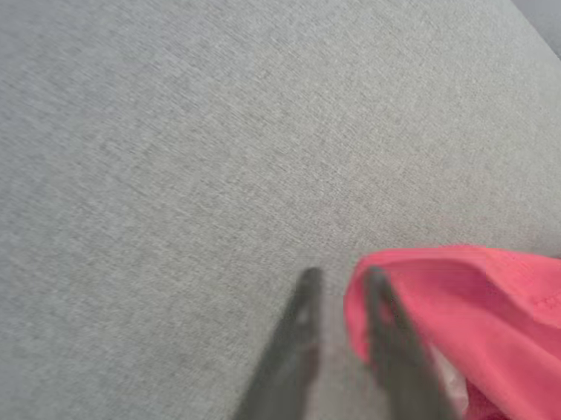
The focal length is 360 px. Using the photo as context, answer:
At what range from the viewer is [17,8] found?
171mm

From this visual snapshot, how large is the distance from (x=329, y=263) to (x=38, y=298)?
0.115 m

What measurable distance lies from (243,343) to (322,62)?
0.498 ft

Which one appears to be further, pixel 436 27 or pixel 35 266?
pixel 436 27

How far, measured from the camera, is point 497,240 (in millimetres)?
214

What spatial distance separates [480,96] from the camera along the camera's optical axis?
24.8 cm

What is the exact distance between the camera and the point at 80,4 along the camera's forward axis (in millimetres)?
176

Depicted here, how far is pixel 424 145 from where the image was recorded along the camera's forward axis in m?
0.213

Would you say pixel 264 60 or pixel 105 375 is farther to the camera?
pixel 264 60

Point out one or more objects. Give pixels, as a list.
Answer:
- garment (536,334)

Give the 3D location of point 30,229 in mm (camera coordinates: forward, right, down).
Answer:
(146, -90, 8)

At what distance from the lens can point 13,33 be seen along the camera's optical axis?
0.546 ft

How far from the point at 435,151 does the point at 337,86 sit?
0.232 feet

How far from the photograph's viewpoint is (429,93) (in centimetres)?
22.8

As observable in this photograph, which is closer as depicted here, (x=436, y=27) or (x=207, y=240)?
(x=207, y=240)

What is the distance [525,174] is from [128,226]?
255mm

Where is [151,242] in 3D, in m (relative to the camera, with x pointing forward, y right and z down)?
(0.155, -0.051, 0.013)

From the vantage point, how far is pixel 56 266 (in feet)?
0.476
